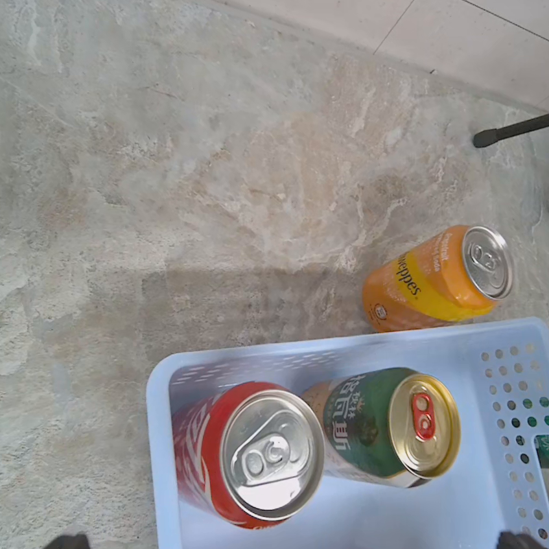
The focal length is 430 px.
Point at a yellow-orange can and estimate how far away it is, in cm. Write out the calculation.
Position in the image: (444, 284)
Edges: (363, 297), (510, 260)
Apparent span = sqrt((510 - 363)**2 + (297 - 260)**2) = 152 px
True span ~ 11.7 cm
Distance = focal length * true span / apparent span = 430 * 11.7 / 152 = 33.1 cm
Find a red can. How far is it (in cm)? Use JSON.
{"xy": [250, 451], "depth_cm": 19.2}
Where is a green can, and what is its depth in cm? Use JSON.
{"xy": [388, 413], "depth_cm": 23.3}
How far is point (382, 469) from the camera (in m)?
0.238
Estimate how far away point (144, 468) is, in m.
0.274
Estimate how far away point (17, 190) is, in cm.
27.8
